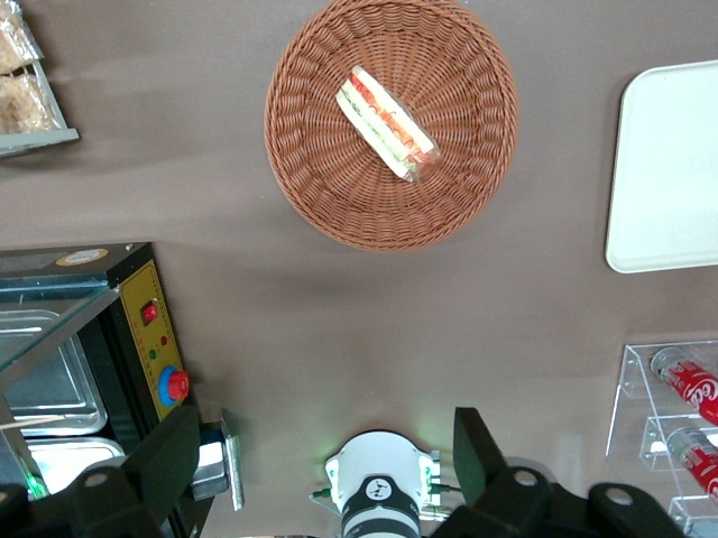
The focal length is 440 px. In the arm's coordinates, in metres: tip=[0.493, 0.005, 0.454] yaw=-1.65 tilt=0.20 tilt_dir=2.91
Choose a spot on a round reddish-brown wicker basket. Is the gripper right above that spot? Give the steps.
Round reddish-brown wicker basket: at (325, 168)
Spot straight below the gripper: (360, 194)
Error right in the image ~ -0.045 m
Error up in the image ~ 0.033 m
Image right, in the arm's axes = (cos(yaw), sin(yaw)) = (cos(-1.65), sin(-1.65)) = (-0.079, -0.997)
Image up, in the arm's axes = (-sin(yaw), cos(yaw)) = (0.997, -0.079)
Move = error right * image right + error up * image up = -0.045 * (-0.079, -0.997) + 0.033 * (0.997, -0.079) = (0.036, 0.042) m
Goal = tip + move = (0.493, 0.005) + (0.036, 0.042) = (0.529, 0.047) m
Length of the move = sqrt(0.036**2 + 0.042**2) = 0.055 m
Lined up (within 0.02 m)? 0.055 >= 0.02, so no
